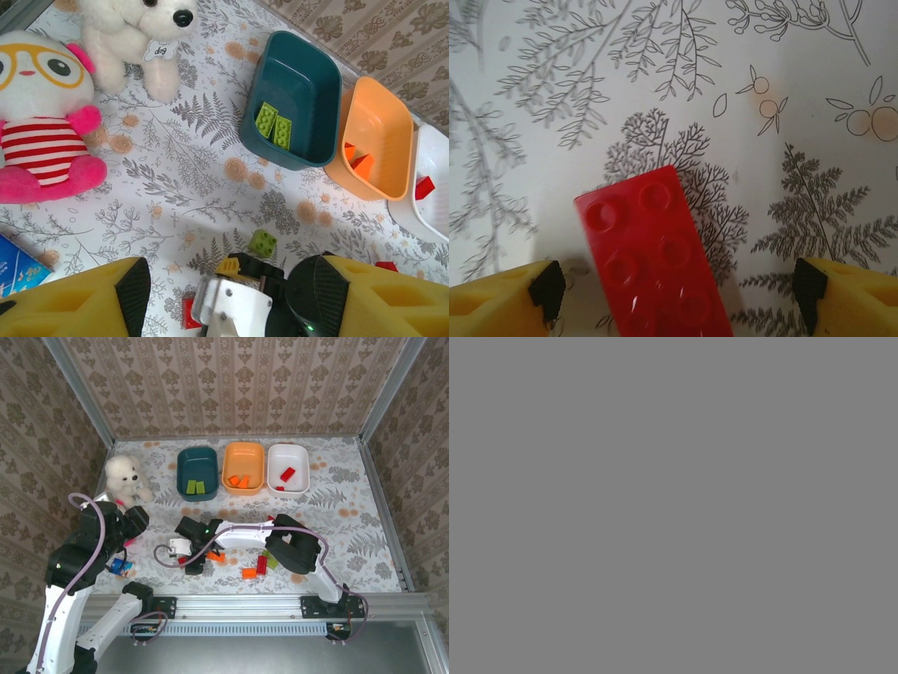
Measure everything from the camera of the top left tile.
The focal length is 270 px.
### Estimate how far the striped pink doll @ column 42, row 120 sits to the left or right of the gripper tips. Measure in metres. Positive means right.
-0.196

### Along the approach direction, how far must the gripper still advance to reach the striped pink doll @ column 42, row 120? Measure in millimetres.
207

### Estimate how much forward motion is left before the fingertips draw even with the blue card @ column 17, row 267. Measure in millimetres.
133

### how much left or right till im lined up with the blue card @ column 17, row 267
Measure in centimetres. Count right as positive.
-21.5

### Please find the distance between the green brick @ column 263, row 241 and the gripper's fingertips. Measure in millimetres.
321

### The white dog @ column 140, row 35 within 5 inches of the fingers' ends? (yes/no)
No.

